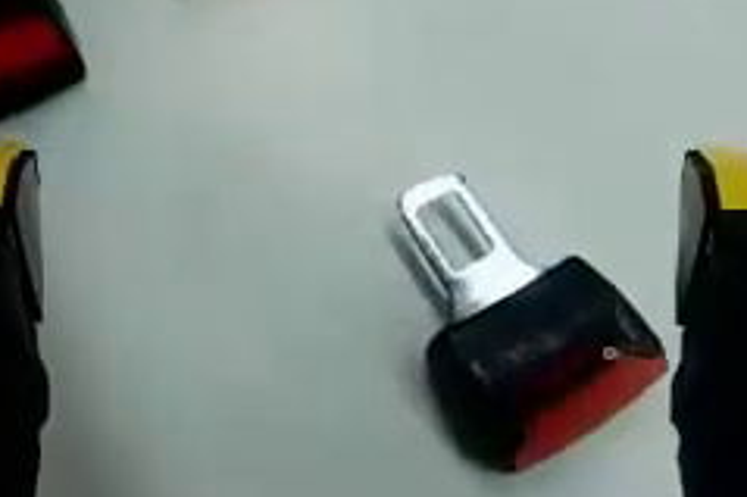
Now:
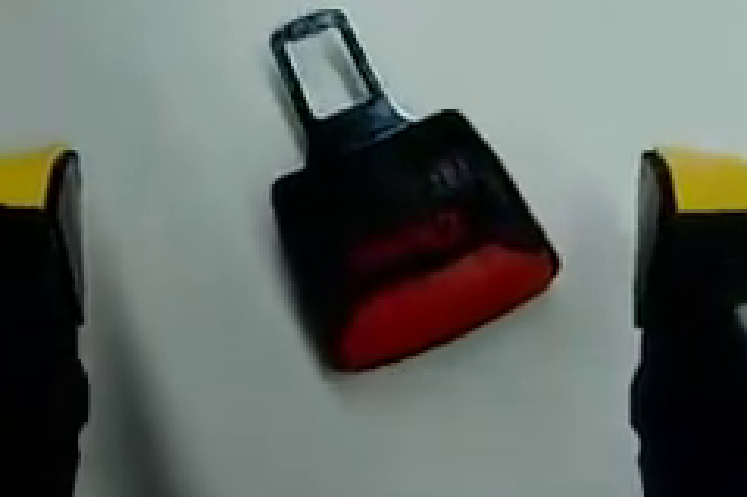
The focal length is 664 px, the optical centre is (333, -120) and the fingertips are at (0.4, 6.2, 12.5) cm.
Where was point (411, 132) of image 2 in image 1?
[544, 280]
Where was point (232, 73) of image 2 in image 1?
[354, 238]
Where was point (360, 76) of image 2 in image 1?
[484, 233]
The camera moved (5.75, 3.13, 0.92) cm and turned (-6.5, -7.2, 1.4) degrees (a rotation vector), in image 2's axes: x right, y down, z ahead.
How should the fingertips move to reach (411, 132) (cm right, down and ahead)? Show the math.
Same point in image 1: (544, 280)
Lens distortion: too large to triangulate
Estimated depth ≈ 13.3 cm
Right of the camera ≈ 1.7 cm
Down from the camera ≈ 5.4 cm
From the fingertips = (right, down, depth) - fingertips = (1.7, 5.4, 13.3) - (0.4, 6.2, 12.5) = (1.3, -0.8, 0.8) cm
Would closing now pinch that exact spot? maybe
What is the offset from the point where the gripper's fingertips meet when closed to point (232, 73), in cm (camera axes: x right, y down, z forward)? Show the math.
Same point in image 1: (354, 238)
Lens distortion: significant, but it mostly cancels in the depth
Without the rotation = (354, 238) rotated by (6.5, 7.2, -1.4) degrees = (443, 148)
Shift in x = 443 - 232 = 211 px
Pixels from centre = 443 - 333 = 110 px
Depth = (focal length × move right - pixels from centre × move ahead) / shift = (664 × 5.75 - 110 × 0.92) / 211 = (3818 - 101.2) / 211 = 3716.8 / 211 = 17.6 cm
Right of the camera ≈ -2.8 cm
Down from the camera ≈ 5.3 cm
From the fingertips = (right, down, depth) - fingertips = (-2.8, 5.3, 17.6) - (0.4, 6.2, 12.5) = (-3.2, -0.9, 5.1) cm
Would closing now pinch that exact spot? no
